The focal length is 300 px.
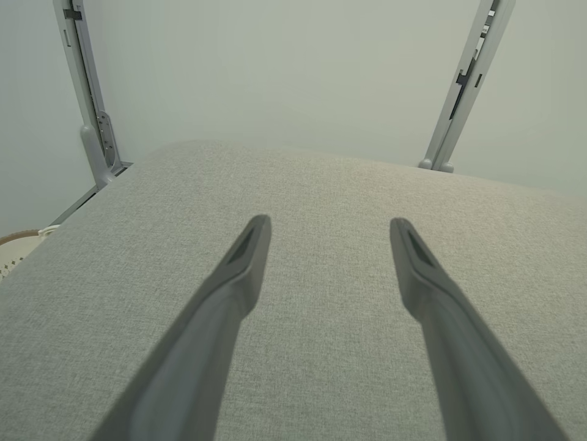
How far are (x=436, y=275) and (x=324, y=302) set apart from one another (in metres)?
0.21

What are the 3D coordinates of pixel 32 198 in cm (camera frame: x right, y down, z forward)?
(-55.6, -4.7, 66.5)

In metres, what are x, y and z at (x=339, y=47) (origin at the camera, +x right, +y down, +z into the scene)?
(0.117, -0.440, 0.733)

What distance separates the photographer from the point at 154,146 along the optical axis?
96.4 centimetres

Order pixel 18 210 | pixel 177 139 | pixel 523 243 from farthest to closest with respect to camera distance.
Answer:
pixel 177 139
pixel 18 210
pixel 523 243

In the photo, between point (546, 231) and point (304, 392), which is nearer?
point (304, 392)

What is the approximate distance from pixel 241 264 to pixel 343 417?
0.614 feet

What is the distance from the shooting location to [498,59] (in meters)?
0.70

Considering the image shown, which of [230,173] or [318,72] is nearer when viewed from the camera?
[230,173]

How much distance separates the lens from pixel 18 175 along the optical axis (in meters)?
0.62

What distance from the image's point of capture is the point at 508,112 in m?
0.77

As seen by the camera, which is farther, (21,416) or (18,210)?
(18,210)

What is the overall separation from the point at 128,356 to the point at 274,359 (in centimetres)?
10.9

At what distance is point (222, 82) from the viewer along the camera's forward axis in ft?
2.71

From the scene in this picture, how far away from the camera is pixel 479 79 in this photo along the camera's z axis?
731 mm

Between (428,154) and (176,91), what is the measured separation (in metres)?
0.76

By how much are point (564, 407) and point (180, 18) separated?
97.4cm

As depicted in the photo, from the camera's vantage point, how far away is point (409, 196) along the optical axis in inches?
16.69

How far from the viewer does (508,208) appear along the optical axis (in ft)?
1.39

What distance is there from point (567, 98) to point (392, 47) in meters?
0.50

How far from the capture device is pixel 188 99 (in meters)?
0.86

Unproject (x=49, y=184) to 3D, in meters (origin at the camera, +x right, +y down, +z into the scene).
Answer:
(-0.553, -0.082, 0.709)

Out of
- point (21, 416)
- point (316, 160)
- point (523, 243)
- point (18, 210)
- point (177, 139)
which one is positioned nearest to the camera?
point (21, 416)
